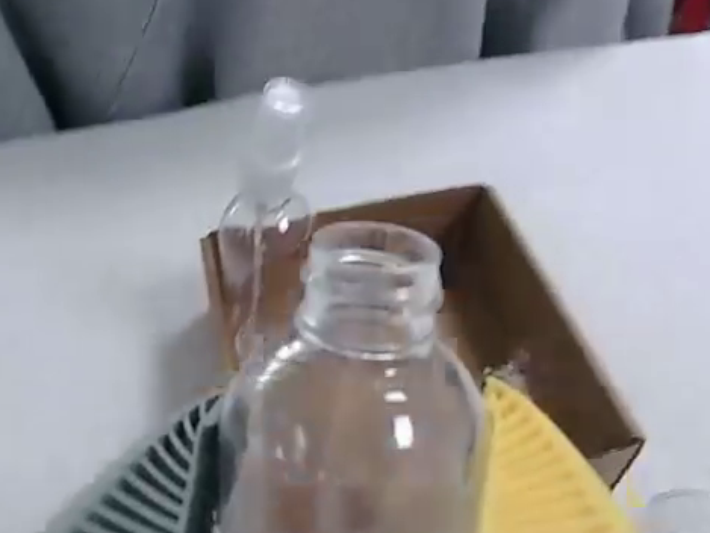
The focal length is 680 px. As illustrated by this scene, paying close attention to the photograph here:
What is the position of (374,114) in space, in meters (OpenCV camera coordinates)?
(0.013, -0.104, 0.468)

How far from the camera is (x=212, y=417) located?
11.2 cm

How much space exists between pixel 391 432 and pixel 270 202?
0.17 metres

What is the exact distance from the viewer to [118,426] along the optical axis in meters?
0.31

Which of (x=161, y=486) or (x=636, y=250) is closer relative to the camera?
(x=161, y=486)

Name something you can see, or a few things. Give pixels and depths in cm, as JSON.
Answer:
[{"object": "open bottle", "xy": [350, 418], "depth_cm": 10.3}]

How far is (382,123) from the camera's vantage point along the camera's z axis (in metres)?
0.46

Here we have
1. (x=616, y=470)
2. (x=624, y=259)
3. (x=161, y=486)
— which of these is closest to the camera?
(x=161, y=486)

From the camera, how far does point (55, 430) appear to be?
0.31m

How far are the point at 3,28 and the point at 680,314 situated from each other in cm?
43.0

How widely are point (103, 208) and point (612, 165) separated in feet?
1.04

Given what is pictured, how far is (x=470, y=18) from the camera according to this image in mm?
486

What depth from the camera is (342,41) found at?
1.538 ft

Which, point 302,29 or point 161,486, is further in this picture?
point 302,29

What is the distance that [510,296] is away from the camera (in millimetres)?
346

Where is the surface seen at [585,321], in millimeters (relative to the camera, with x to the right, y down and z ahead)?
(119, 29, 364)

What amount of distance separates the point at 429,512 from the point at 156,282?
293 millimetres

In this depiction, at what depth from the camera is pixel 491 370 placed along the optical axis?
1.115ft
